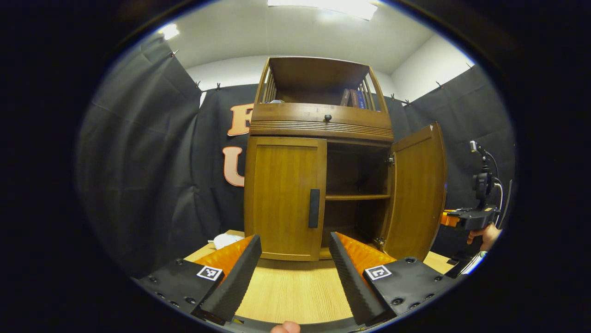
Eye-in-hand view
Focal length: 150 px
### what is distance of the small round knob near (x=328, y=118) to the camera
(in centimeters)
About 49 cm.

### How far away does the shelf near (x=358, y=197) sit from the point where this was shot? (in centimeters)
About 49 cm.

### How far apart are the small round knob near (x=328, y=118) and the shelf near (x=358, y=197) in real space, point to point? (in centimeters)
About 34 cm.

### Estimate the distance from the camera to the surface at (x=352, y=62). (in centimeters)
About 58 cm.

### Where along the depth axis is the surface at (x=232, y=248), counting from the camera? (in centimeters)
About 11 cm.

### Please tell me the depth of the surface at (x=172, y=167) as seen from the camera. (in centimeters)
About 78 cm.

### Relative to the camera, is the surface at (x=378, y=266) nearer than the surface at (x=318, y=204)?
Yes.

